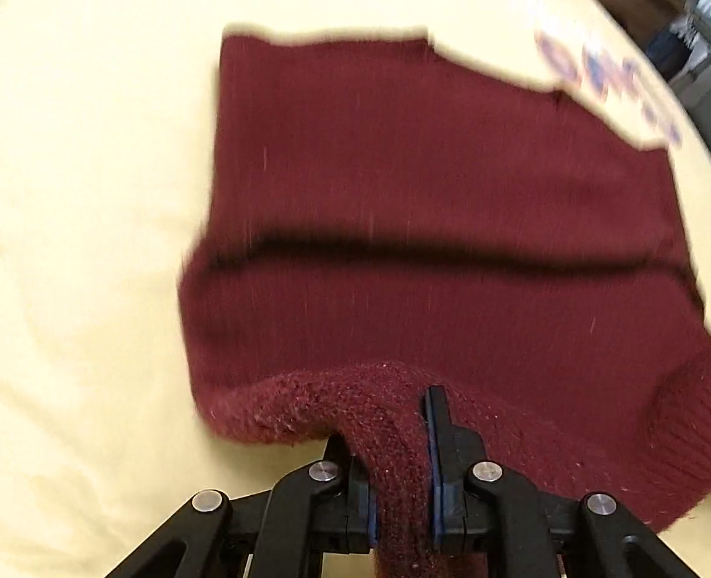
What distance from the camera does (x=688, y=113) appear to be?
83.9 centimetres

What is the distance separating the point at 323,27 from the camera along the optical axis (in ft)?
1.049

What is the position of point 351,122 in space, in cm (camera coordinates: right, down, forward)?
(-0.5, -10.7, 23.0)

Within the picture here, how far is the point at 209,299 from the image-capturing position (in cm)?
17.9

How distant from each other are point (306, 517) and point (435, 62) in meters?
0.329

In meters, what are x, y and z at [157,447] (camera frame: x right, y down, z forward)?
(-0.114, 0.087, 0.180)

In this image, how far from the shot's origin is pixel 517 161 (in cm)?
26.2

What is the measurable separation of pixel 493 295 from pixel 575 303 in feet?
0.251

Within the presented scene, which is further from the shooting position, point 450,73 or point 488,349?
point 450,73

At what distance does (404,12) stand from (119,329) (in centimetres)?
43.8

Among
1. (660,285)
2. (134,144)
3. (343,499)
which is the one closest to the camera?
(343,499)

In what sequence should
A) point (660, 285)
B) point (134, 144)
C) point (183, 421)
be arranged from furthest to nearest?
point (660, 285)
point (134, 144)
point (183, 421)

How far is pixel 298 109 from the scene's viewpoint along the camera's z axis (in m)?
0.220

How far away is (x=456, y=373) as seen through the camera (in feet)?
0.665

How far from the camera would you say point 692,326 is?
0.277 metres

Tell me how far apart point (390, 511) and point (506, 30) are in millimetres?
575

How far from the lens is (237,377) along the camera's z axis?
16.7 cm

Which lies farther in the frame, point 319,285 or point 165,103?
point 165,103

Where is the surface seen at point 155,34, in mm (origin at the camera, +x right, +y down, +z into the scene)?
(-207, -250, 277)

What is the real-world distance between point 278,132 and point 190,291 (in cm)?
10.5

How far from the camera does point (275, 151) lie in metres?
0.206

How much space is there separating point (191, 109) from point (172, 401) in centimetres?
21.6

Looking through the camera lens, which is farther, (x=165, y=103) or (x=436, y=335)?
(x=165, y=103)
